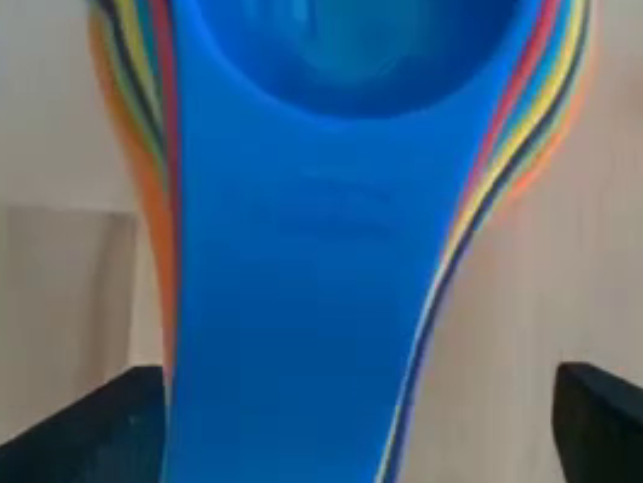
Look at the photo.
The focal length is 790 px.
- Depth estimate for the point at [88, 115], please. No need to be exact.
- Looks like 0.18 meters.
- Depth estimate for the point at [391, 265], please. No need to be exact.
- Looks like 0.11 meters.
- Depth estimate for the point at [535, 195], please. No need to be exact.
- Looks like 0.19 meters.
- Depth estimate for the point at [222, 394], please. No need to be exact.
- Looks like 0.11 meters.
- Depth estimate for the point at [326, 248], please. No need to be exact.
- Looks like 0.11 meters.
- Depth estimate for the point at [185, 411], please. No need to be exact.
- Looks like 0.11 meters.
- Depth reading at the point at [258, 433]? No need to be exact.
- Estimated at 0.12 meters.
